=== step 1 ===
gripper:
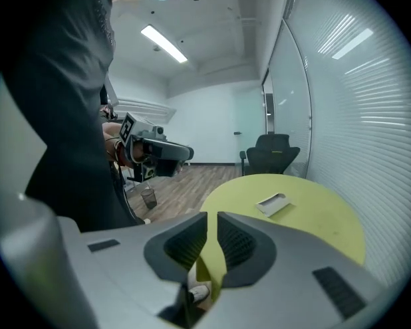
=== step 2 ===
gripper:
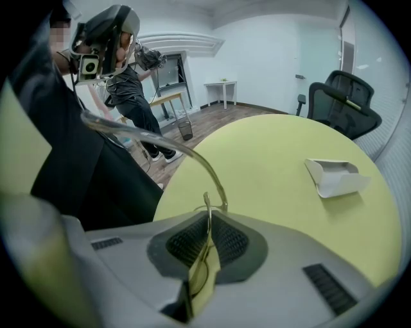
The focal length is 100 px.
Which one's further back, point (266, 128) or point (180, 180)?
From the camera's viewpoint, the farther of point (266, 128) and point (180, 180) is point (266, 128).
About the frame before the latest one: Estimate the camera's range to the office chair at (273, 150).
The office chair at (273, 150) appears at a camera distance of 0.75 meters.
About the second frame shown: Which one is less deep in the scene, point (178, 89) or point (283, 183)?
Comparing how far point (178, 89) and point (283, 183) are from the camera, the nearer is point (283, 183).
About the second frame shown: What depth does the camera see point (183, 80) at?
The photo places point (183, 80) at a depth of 2.27 meters.
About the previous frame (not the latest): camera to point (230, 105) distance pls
The estimated depth of point (230, 105) from the camera is 2.55 meters.
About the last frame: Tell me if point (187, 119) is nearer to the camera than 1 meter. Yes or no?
no
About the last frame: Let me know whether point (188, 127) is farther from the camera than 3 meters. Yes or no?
no
